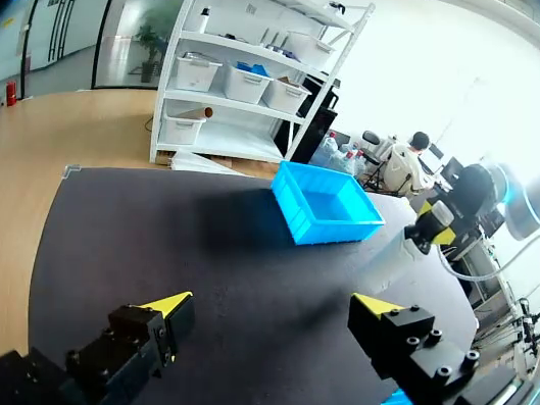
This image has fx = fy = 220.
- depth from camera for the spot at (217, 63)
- Close to 114.0 centimetres.
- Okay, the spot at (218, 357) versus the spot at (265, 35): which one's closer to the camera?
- The spot at (218, 357), by the look of it.
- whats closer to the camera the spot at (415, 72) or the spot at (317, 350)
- The spot at (317, 350) is the nearer one.
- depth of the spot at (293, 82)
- Looks like 155.7 centimetres.
